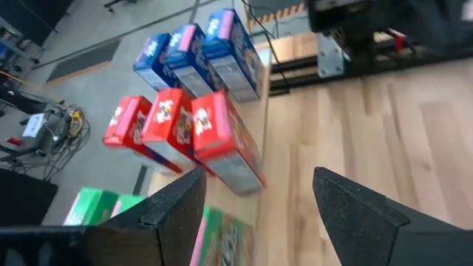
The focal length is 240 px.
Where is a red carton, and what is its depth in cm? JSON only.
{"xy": [166, 134], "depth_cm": 26.6}
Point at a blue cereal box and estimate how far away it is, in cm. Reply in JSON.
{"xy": [230, 52], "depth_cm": 31.4}
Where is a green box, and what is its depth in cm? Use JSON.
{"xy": [224, 246], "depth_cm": 21.6}
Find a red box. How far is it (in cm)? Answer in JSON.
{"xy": [225, 148], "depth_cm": 22.6}
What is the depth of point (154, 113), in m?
0.28
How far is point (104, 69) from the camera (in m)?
2.96
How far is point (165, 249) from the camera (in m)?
0.06
